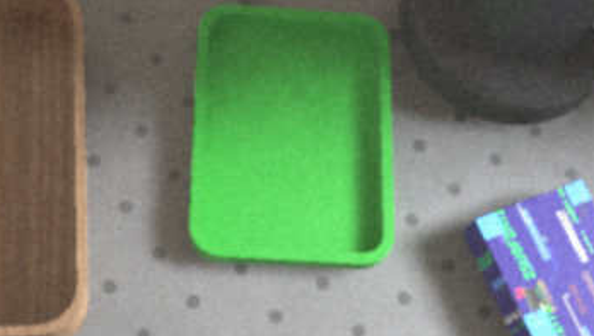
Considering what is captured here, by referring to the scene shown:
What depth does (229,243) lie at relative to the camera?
0.624 metres

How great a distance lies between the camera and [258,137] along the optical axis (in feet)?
2.123

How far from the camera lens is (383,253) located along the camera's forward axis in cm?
62.5

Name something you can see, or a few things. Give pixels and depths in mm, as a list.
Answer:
- box (555, 273): 624 mm
- tray (292, 139): 650 mm

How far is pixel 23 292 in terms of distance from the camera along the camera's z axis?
598mm

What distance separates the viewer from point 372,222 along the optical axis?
64.1 cm

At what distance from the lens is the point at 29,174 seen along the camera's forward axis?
2.031 feet

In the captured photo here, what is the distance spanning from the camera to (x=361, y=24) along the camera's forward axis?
26.46 inches
